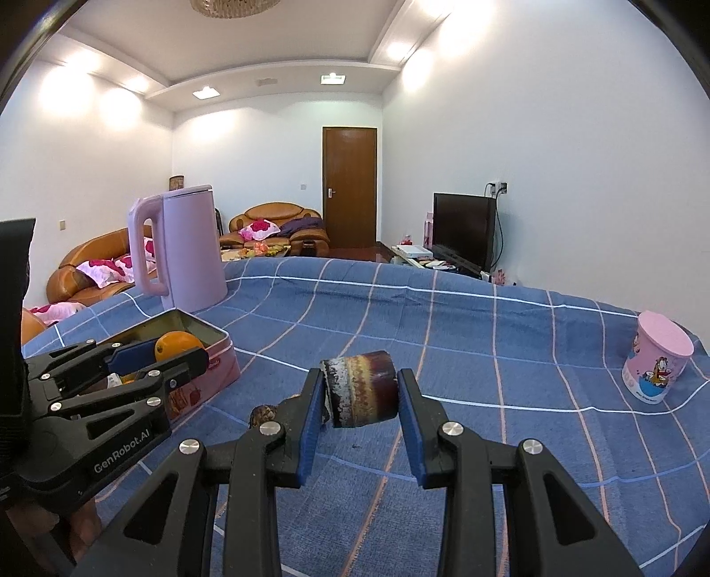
- What distance is point (255,254) from the camera at?
1) 1.98 m
2) 1.35 m
- 1)
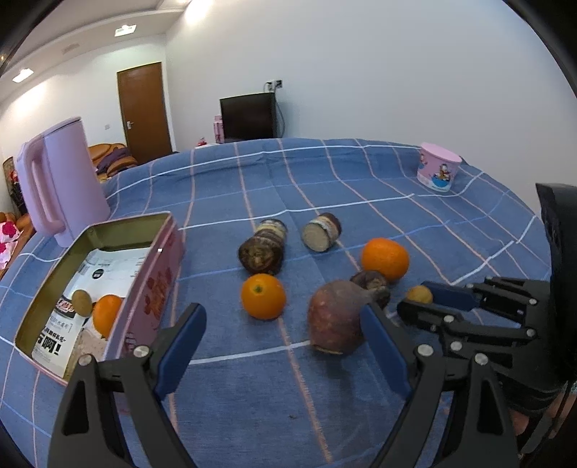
- What distance is point (324,379) from the camera at?
1) 0.24 m
2) 0.89 m
3) 0.46 m
4) 0.12 m
- 4)
